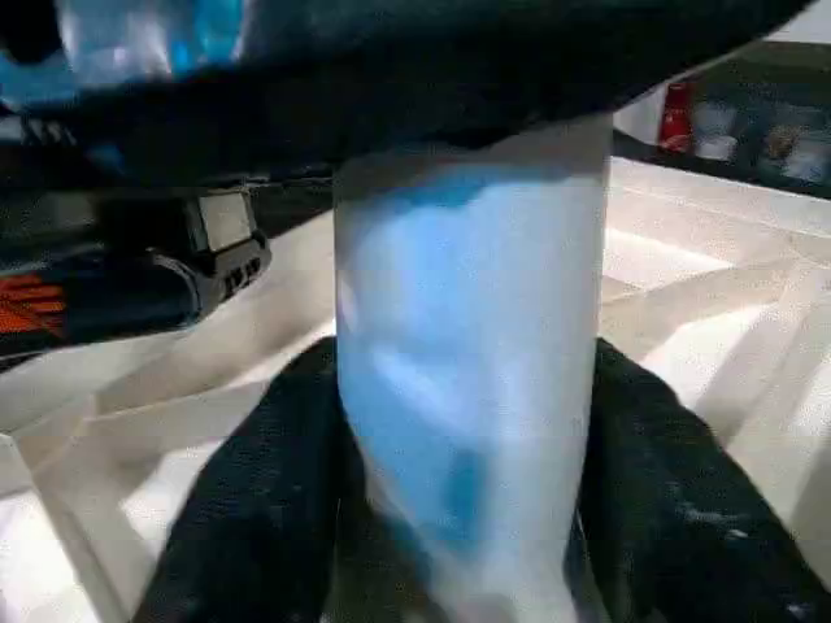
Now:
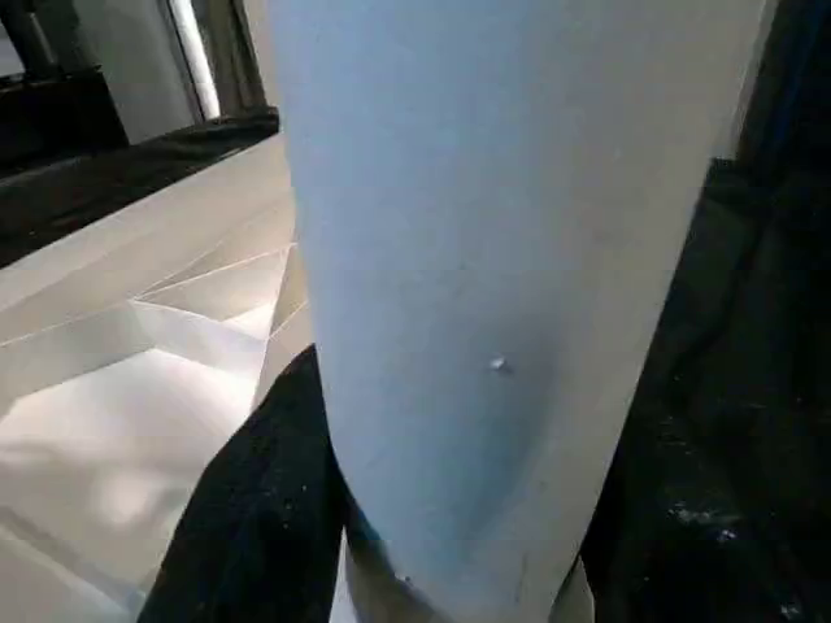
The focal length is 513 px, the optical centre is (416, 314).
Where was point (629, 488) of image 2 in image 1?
on the gripper
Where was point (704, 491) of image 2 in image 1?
on the gripper
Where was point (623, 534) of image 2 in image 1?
on the gripper
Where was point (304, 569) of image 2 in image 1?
on the gripper
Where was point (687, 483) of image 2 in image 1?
on the gripper
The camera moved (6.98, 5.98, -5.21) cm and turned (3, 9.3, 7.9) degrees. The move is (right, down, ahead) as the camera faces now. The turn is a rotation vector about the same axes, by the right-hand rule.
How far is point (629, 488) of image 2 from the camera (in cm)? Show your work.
Match in image 1: it moves with the camera, so can't triangulate
Estimated depth ≈ 6.6 cm
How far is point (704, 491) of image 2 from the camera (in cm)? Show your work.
Match in image 1: it moves with the camera, so can't triangulate
Estimated depth ≈ 6.2 cm
